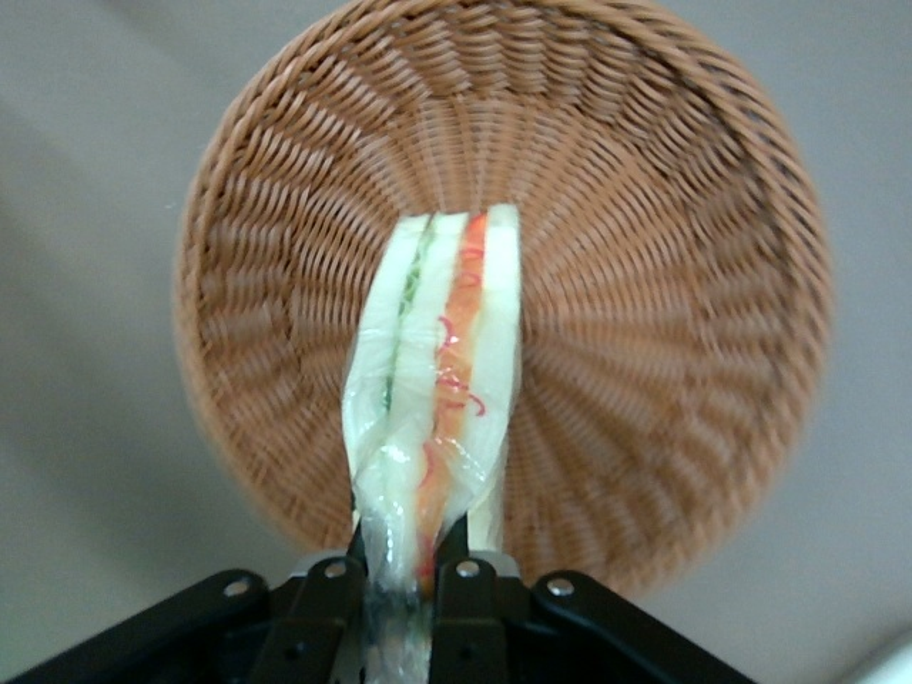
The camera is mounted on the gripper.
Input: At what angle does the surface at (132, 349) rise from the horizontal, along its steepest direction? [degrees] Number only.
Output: 0
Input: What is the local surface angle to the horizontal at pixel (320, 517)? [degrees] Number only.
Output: 52
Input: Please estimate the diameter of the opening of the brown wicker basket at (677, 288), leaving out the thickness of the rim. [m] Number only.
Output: 0.270
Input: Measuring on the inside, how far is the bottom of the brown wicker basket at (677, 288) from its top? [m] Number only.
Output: 0.046
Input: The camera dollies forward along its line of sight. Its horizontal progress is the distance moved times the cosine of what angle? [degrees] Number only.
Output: 77
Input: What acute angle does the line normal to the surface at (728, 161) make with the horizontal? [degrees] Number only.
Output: 24
